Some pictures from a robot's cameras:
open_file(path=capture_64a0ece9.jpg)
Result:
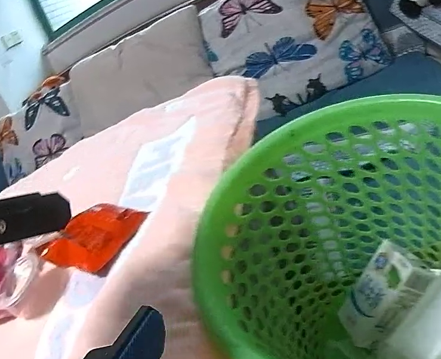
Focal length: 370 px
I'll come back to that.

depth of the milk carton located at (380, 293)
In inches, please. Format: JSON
{"result_in": 13.2}
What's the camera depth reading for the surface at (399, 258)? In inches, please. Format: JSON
{"result_in": 13.1}
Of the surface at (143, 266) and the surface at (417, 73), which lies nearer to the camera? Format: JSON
{"result": "surface at (143, 266)"}
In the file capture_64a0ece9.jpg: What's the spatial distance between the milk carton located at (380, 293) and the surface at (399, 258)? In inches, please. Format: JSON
{"result_in": 1.6}
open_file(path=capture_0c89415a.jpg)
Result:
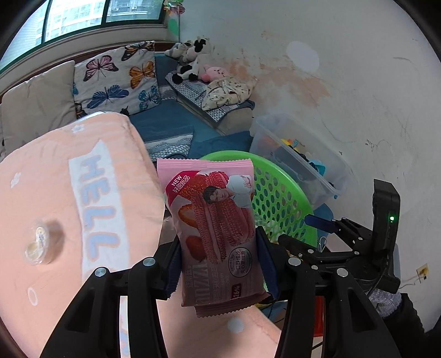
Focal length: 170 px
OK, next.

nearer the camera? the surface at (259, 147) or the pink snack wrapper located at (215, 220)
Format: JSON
{"result": "pink snack wrapper located at (215, 220)"}
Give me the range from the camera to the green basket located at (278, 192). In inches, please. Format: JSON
{"result_in": 14.8}
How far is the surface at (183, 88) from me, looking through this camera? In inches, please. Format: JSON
{"result_in": 39.0}
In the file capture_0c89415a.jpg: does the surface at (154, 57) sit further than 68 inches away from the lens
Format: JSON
{"result": false}
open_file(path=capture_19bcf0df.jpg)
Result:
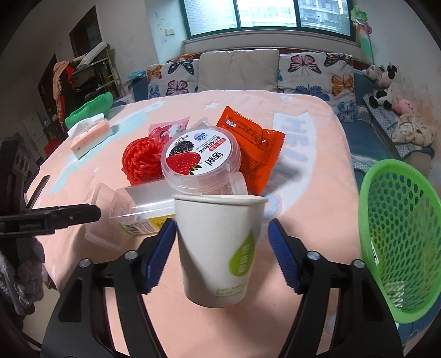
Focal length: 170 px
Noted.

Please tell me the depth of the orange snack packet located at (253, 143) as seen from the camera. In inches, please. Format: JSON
{"result_in": 7.4}
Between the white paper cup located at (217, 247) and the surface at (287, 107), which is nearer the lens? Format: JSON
{"result": "white paper cup located at (217, 247)"}
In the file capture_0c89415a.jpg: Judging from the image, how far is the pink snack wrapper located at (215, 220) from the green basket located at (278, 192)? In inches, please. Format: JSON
{"result_in": 12.0}
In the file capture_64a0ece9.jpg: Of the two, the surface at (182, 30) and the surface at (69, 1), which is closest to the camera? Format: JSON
{"result": "surface at (182, 30)"}
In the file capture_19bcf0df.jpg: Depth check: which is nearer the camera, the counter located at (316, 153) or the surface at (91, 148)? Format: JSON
{"result": "counter located at (316, 153)"}
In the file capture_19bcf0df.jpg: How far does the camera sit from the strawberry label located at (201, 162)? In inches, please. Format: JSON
{"result_in": 6.7}
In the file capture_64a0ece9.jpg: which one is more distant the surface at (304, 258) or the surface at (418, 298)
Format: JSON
{"result": "surface at (304, 258)"}
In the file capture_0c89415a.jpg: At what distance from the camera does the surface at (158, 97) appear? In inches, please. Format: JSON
{"result_in": 40.1}
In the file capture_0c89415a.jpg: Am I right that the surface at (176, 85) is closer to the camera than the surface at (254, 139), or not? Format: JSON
{"result": false}
